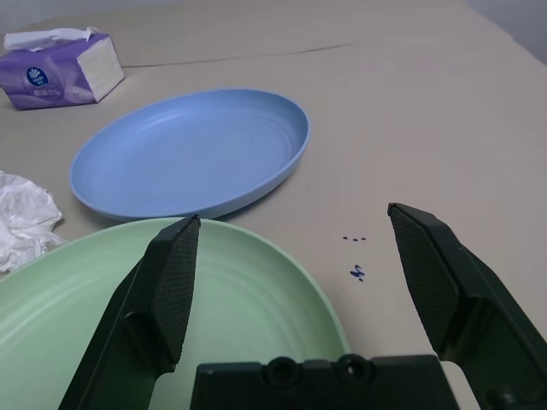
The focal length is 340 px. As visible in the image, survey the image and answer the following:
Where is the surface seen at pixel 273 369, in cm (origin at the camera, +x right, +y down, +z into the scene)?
(0.1, 3.0, 6.3)

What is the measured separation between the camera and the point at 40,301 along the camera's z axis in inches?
7.50

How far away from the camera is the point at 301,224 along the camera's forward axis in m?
0.221

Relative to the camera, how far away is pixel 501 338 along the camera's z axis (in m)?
0.072

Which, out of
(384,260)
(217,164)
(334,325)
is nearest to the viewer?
(334,325)

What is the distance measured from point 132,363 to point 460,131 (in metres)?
0.307

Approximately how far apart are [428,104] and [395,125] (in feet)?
0.180

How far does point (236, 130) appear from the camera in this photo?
0.321m

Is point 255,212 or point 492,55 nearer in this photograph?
point 255,212

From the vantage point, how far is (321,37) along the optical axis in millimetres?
549

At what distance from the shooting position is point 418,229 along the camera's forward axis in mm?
102

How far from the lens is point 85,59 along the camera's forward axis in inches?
16.27

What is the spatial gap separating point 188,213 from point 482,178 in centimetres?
20.6

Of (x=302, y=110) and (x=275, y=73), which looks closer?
(x=302, y=110)

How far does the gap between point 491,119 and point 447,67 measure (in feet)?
0.454

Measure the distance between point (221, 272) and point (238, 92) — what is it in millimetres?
217

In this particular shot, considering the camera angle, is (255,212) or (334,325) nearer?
(334,325)

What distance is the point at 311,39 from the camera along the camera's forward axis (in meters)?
0.547

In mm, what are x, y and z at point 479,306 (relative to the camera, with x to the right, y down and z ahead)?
(48, 23, 76)

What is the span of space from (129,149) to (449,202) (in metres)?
0.271

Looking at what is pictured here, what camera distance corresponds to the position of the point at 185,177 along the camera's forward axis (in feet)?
0.903

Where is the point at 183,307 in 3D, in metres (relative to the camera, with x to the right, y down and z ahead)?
(-0.027, 0.031, 0.103)

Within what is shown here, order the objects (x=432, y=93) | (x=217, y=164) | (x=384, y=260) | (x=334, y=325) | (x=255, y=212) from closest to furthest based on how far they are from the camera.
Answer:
(x=334, y=325)
(x=384, y=260)
(x=255, y=212)
(x=217, y=164)
(x=432, y=93)
